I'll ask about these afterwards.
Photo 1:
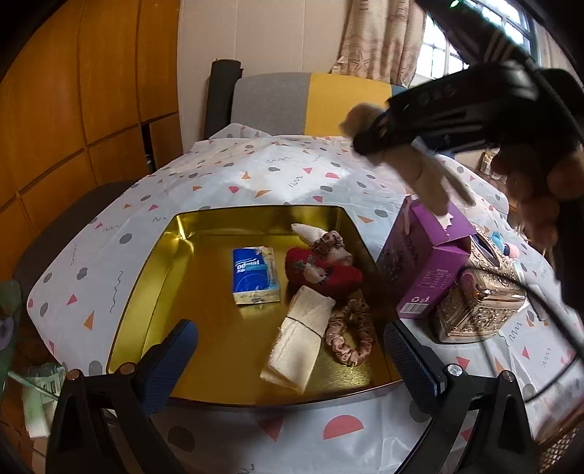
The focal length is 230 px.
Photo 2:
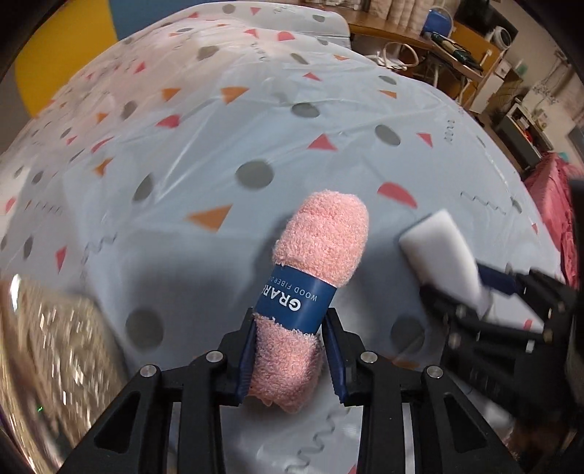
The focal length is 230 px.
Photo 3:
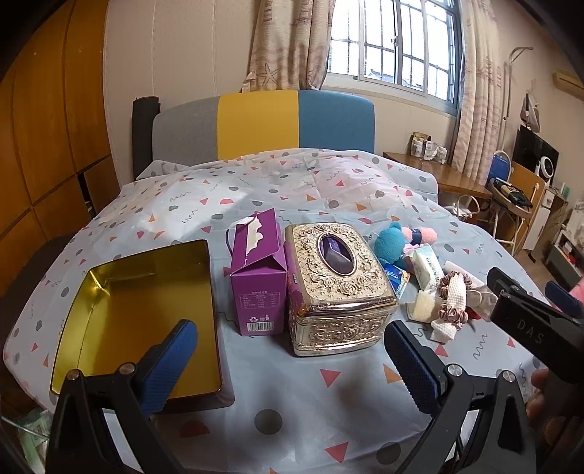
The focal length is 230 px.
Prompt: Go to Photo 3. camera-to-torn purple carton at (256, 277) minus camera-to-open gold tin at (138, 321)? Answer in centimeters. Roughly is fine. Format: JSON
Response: {"answer_cm": -7}

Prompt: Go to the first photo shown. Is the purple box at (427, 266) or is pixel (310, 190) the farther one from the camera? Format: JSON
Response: {"answer": "pixel (310, 190)"}

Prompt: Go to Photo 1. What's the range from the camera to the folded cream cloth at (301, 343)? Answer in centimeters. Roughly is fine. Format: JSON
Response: {"answer_cm": 20}

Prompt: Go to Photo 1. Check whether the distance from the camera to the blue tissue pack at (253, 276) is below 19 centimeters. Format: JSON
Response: {"answer": false}

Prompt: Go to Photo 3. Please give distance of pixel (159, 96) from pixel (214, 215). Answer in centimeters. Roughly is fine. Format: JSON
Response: {"answer_cm": 110}

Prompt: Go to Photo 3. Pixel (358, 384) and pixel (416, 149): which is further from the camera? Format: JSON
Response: {"answer": "pixel (416, 149)"}

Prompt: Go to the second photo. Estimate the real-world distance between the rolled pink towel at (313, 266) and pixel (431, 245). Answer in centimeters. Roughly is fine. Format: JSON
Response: {"answer_cm": 10}

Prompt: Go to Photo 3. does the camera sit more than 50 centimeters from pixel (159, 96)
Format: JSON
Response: {"answer": true}

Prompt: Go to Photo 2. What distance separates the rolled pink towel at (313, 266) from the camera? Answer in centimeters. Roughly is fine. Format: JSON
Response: {"answer_cm": 11}

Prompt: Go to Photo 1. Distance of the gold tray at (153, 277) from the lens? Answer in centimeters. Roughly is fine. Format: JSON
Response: {"answer_cm": 26}

